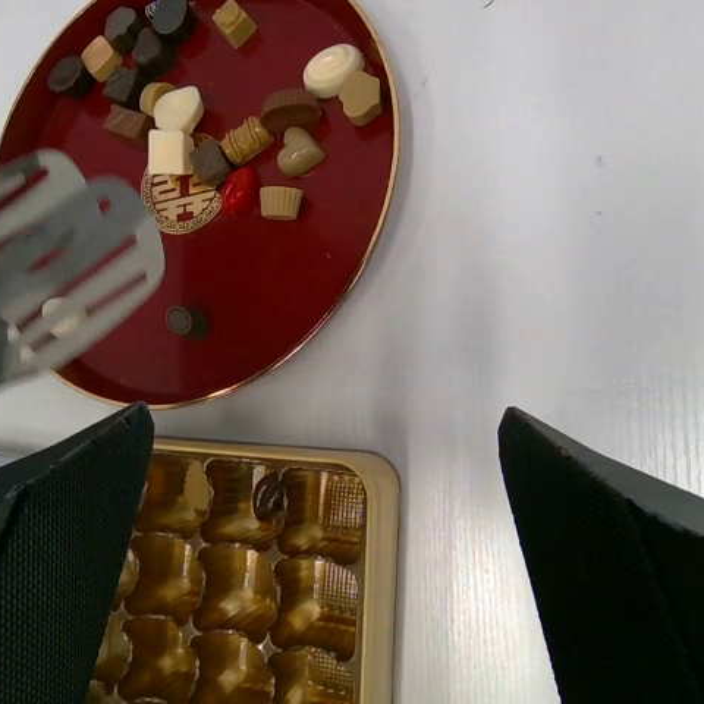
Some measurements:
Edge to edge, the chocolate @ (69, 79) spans 2.9 cm.
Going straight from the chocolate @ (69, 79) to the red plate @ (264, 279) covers 21.7 cm.
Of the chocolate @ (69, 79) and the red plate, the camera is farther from the chocolate.
